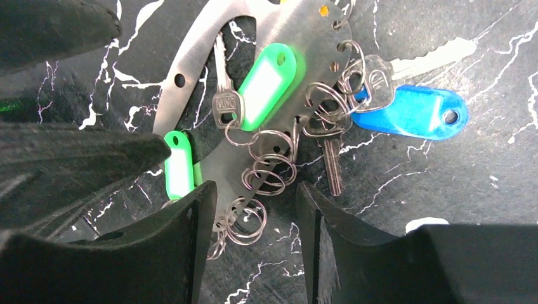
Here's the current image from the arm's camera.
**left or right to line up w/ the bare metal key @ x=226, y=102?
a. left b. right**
a. left

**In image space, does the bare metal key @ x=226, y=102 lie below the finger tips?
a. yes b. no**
b. no

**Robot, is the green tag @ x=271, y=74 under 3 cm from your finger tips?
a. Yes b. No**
b. No

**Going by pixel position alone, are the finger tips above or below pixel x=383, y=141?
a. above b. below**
b. below

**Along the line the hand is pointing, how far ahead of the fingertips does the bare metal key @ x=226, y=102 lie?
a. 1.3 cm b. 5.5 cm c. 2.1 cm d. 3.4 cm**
d. 3.4 cm

